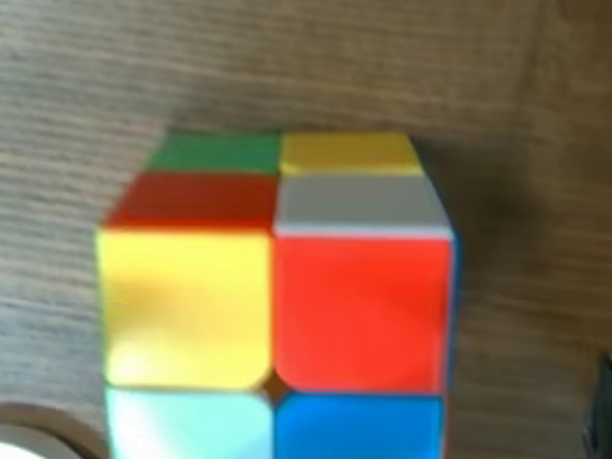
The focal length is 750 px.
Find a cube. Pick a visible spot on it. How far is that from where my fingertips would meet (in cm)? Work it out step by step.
Where the fingertips would meet: pixel (271, 391), depth ≈ 9.5 cm
Cube: pixel (273, 238), depth ≈ 10.2 cm
Forward = object depth − fingertip depth = 10.2 − 9.5 = 0.7 cm
Right of the fingertips ≈ 0.0 cm
Down from the fingertips ≈ -1.8 cm
Straight-line distance = √(forward² + right² + down²) = √(0.7² + 0.0² + (-1.8)²) = 1.9 cm
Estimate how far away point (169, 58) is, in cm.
14.8
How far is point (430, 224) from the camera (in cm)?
10.3
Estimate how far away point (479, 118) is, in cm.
14.7
